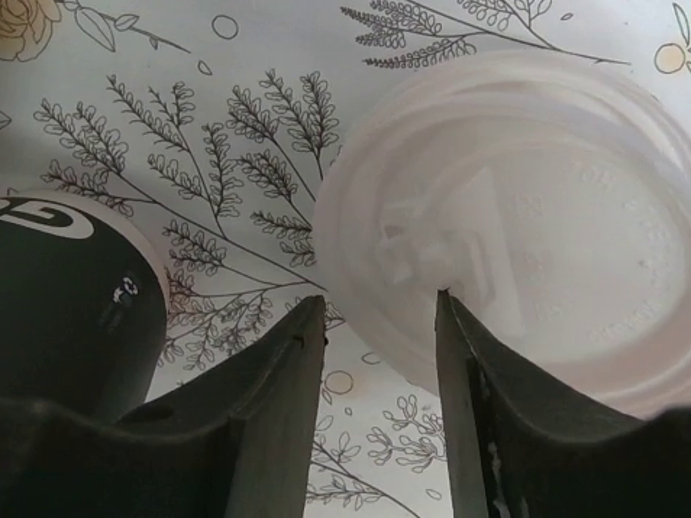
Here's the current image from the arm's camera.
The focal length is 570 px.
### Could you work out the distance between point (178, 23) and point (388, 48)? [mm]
The distance is about 53 mm.

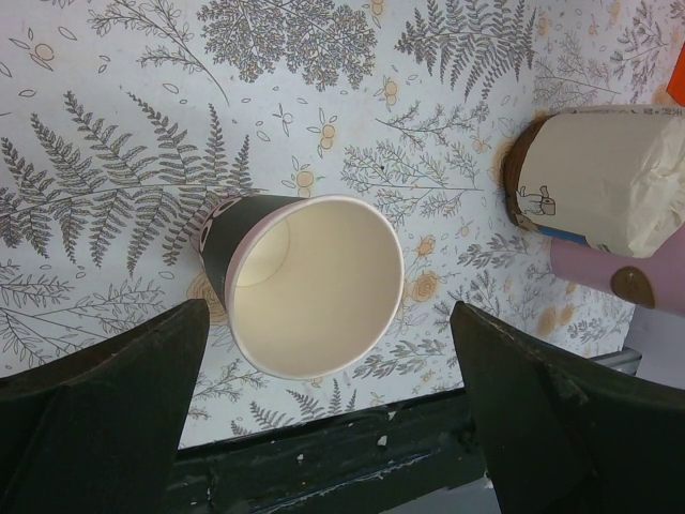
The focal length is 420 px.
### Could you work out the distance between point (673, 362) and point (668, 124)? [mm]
The distance is about 501 mm.

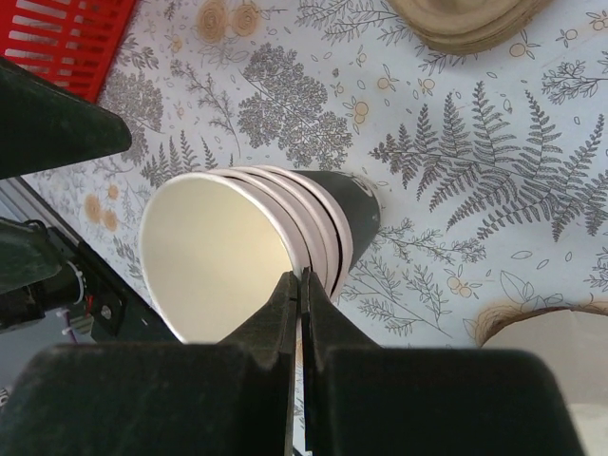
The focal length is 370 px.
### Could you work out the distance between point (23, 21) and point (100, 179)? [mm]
The distance is about 195 mm.

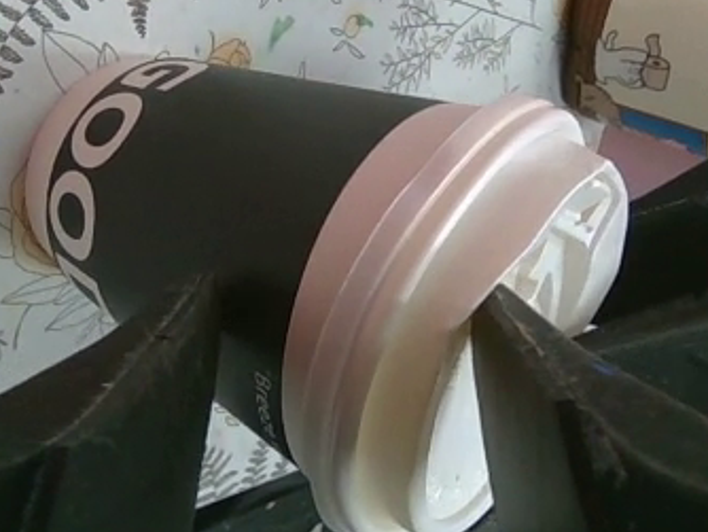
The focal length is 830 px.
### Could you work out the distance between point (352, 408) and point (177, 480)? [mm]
The distance is about 28 mm.

